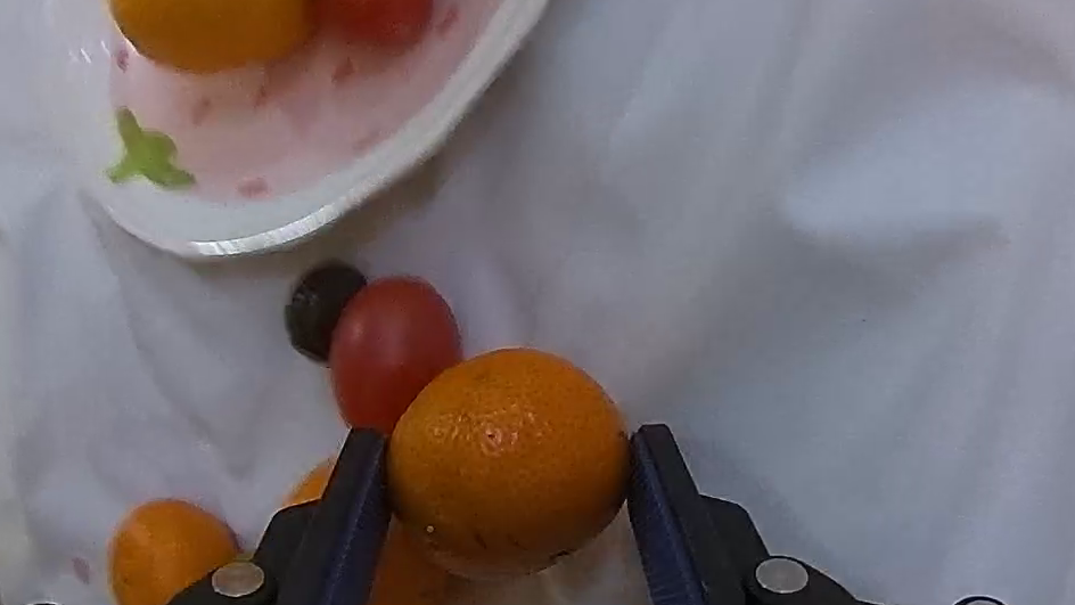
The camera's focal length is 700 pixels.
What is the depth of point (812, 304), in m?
0.12
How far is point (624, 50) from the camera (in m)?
0.15
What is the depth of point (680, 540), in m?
0.09
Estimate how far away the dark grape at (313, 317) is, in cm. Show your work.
Real size ~ 2.6 cm
Endpoints: (297, 351), (341, 259)
Size in the image = sqrt((341 - 297)**2 + (351 - 259)**2) = 102 px
Depth = focal length * real size / size in the image = 700 * 2.6 / 102 = 17.8 cm
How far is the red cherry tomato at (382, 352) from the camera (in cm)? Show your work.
Real size ~ 3.5 cm
Endpoints: (336, 400), (440, 294)
Size in the image = sqrt((440 - 336)**2 + (400 - 294)**2) = 148 px
Depth = focal length * real size / size in the image = 700 * 3.5 / 148 = 16.6 cm
